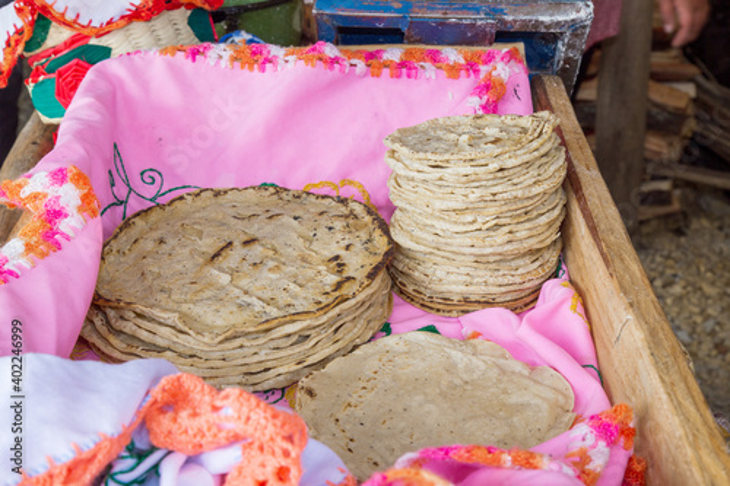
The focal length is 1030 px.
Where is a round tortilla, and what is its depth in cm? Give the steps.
Pixel: (429, 399)
Endpoints: (295, 405), (573, 396)
Size in pixels = √((573 - 295)² + (405 - 396)²) = 278 px
True size ≈ 18.7 cm
Depth = focal length × true size / size in pixels = 1030 × 18.7 / 278 = 69.3 cm
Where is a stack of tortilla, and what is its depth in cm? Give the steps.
Pixel: (243, 283)
Endpoints: (94, 301), (386, 266)
Size in pixels = √((386 - 94)² + (301 - 266)²) = 294 px
True size ≈ 21.2 cm
Depth = focal length × true size / size in pixels = 1030 × 21.2 / 294 = 74.3 cm
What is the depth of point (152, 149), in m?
0.90
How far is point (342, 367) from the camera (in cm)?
72.2
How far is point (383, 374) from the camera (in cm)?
71.4
